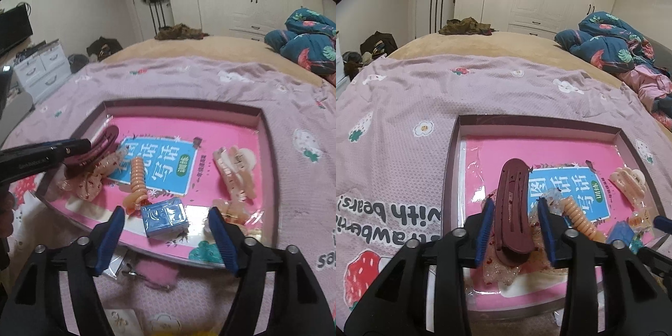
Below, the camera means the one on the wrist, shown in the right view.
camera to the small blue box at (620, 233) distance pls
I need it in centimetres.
14.1 centimetres.

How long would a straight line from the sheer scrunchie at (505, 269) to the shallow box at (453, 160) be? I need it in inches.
5.0 inches.

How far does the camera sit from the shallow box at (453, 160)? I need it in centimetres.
17.7 centimetres.

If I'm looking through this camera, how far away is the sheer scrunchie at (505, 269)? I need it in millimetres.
112 millimetres.

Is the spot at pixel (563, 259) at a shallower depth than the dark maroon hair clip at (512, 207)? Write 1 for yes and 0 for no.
1

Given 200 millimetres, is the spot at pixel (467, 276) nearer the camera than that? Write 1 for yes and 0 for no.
1

